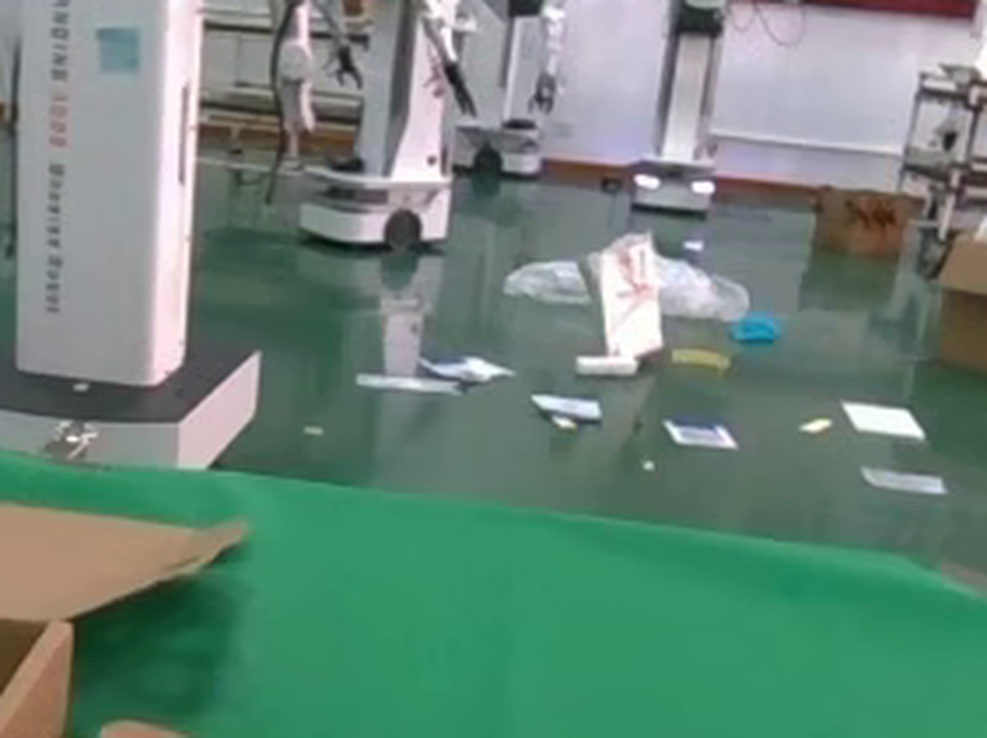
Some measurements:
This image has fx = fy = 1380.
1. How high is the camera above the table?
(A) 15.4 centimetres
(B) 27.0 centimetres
B
